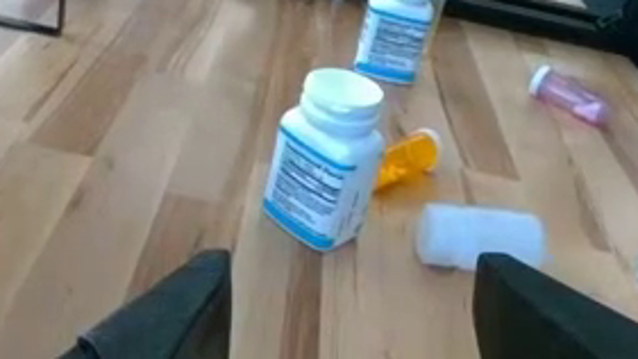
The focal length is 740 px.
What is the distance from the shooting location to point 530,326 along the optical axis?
87mm

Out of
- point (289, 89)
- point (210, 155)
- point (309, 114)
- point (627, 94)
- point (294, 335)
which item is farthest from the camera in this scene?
point (627, 94)

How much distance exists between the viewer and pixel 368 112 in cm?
35.1

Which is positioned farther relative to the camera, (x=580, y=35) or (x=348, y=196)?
(x=580, y=35)

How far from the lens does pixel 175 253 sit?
355 millimetres

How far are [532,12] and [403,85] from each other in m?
0.260

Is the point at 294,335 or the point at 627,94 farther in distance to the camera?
the point at 627,94

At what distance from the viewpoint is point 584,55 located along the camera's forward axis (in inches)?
29.25

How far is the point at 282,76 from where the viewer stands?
21.57 inches

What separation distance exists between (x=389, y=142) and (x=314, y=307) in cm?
18.3

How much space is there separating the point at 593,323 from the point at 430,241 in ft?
1.004

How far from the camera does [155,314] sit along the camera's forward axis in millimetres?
82

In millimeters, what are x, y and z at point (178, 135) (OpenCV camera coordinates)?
(-86, -27, 447)

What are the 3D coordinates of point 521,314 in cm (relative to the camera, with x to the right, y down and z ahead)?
(2.4, 1.6, 9.0)

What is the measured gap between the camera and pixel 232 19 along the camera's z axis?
622 mm

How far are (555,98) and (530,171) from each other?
134 millimetres

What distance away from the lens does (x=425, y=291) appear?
0.374 meters

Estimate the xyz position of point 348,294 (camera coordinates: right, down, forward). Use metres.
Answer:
(0.014, 0.055, 0.359)

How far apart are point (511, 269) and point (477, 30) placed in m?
0.675

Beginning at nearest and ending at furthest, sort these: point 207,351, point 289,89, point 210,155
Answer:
point 207,351 < point 210,155 < point 289,89

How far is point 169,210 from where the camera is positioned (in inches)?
15.10

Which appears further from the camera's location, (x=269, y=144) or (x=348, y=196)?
(x=269, y=144)

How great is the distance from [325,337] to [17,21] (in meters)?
0.346
